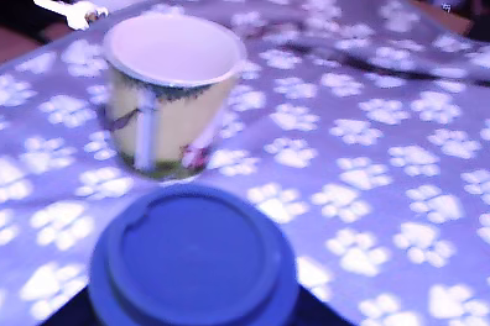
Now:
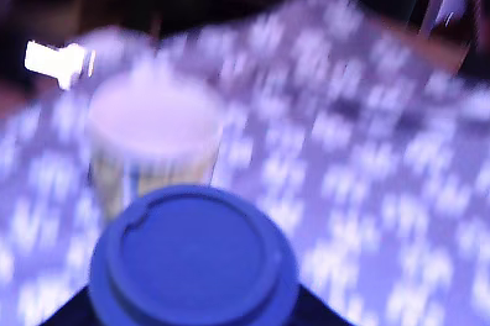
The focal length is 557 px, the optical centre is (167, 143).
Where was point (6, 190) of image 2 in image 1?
[19, 121]
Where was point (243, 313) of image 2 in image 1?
on the gripper
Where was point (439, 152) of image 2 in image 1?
[449, 103]
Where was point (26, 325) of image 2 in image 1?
[41, 246]
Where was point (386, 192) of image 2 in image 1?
[396, 139]
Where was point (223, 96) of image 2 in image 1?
hidden
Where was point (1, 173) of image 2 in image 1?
[14, 109]
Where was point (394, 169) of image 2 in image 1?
[404, 117]
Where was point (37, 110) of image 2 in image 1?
[50, 52]
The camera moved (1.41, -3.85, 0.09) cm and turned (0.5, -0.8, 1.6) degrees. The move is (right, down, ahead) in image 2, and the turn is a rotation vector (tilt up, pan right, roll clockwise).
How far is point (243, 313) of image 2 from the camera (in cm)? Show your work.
Same point in image 1: it moves with the camera, so can't triangulate
Depth by eye ≈ 8.6 cm
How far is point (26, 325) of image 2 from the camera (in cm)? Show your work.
Same point in image 1: (41, 246)
Lens distortion: small
Corrected for the turn = (41, 246) rotated by (-0.5, 0.8, -1.6) degrees = (52, 254)
Parallax in y = 254 - 325 = -71 px
Pixels from centre = 254 - 143 = 111 px
Depth = (focal length * move down - pixels from centre * move ahead) / parallax = (557 * (-3.85) - 111 * 0.09) / (-71) = (-2144.45 - 9.99) / (-71) = -2154.44 / (-71) = 30.3 cm
